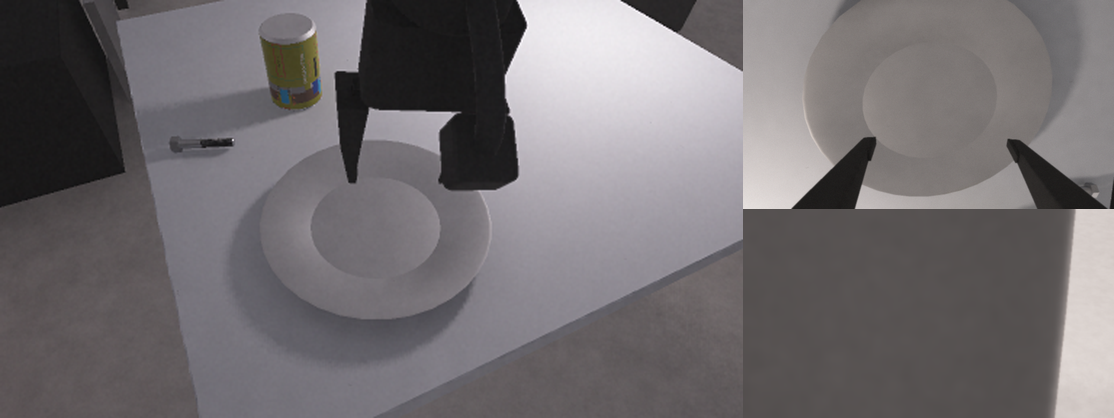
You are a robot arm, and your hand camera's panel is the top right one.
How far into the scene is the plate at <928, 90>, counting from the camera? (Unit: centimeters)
26.3 cm, roughly.
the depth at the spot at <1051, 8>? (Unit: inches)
Maybe 9.3 in.
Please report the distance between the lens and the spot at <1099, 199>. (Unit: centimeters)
The camera is 40.7 cm from the spot at <1099, 199>.
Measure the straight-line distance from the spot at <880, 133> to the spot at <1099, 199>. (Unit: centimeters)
About 37.1 cm, straight-line.
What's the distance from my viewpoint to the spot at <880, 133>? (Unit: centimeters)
About 28.4 cm from the camera.
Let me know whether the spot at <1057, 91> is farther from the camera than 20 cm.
Yep.
